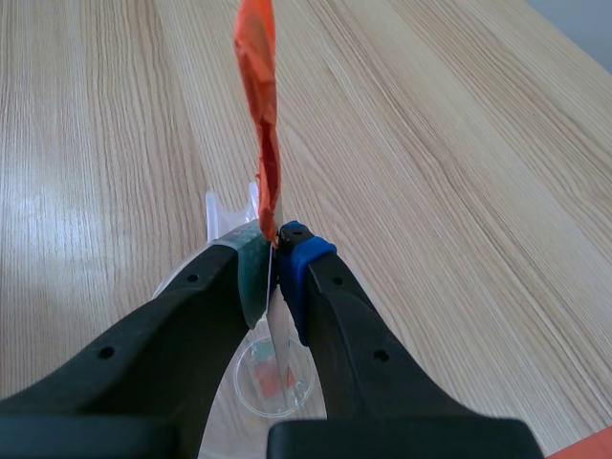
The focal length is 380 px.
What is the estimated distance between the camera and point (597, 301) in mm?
249

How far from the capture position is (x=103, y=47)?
37.3 cm

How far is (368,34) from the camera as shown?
39.0 cm

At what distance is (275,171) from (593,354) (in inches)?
9.90

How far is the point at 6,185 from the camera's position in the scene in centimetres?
29.0

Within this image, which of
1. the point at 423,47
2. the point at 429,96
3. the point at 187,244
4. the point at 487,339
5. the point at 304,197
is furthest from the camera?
the point at 423,47

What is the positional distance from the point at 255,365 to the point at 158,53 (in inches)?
12.56

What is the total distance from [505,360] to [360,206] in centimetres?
14.1

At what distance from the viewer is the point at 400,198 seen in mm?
289

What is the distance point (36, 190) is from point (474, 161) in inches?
13.82

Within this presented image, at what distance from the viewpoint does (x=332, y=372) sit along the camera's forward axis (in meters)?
0.079

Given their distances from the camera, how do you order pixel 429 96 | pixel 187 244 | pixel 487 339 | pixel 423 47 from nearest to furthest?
1. pixel 487 339
2. pixel 187 244
3. pixel 429 96
4. pixel 423 47

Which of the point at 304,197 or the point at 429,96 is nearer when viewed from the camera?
the point at 304,197

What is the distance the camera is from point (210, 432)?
8.25 inches

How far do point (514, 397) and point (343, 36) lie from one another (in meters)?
0.355

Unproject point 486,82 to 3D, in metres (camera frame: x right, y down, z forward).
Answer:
(0.167, -0.139, 0.355)

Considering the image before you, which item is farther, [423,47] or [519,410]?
[423,47]

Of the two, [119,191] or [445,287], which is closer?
[445,287]

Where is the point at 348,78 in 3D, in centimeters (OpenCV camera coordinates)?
(3.5, -14.2, 35.6)

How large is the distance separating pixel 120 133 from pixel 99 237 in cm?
10.1

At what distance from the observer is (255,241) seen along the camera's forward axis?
107mm

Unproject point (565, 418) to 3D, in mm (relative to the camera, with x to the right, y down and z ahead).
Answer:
(147, 111, 214)

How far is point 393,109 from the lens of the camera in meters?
0.336
